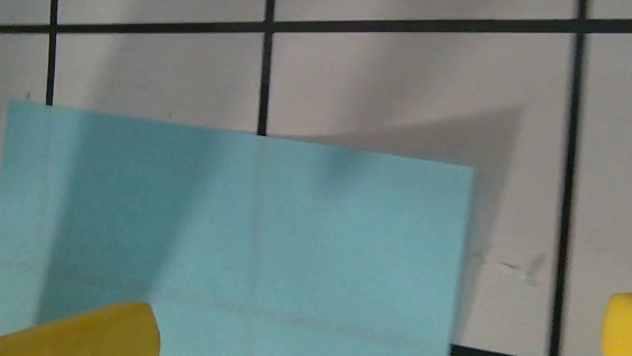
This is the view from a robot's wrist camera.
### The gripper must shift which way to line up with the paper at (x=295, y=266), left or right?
I'm going with left.

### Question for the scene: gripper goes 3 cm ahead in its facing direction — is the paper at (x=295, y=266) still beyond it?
Yes

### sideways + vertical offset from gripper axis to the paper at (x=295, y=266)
Shift 2.6 cm left and 3.0 cm down.

